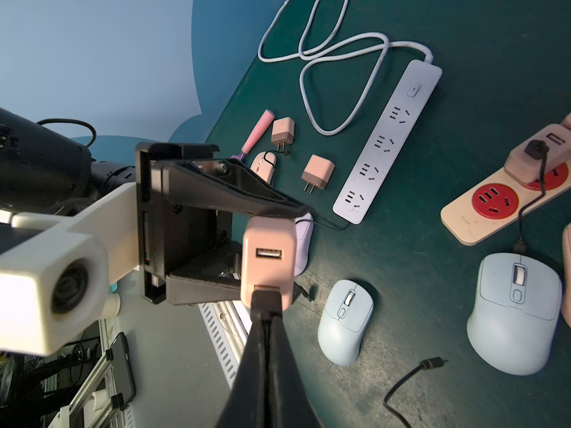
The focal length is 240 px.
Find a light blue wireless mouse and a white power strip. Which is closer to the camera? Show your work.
Light blue wireless mouse: at (516, 311), depth ≈ 22.9 cm
White power strip: at (390, 141), depth ≈ 34.0 cm
Comparison: 22.9 < 34.0
Closer: light blue wireless mouse
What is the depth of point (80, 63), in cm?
51.3
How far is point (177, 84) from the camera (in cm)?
61.9
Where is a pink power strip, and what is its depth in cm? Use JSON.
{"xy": [498, 196], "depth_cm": 26.3}
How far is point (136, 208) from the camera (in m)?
0.149
